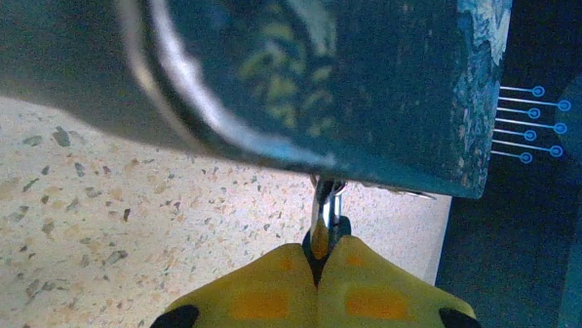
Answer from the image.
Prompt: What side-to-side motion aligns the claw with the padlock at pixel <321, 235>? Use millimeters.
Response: Right by 1 mm

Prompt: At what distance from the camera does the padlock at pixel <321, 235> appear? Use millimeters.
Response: 86 mm

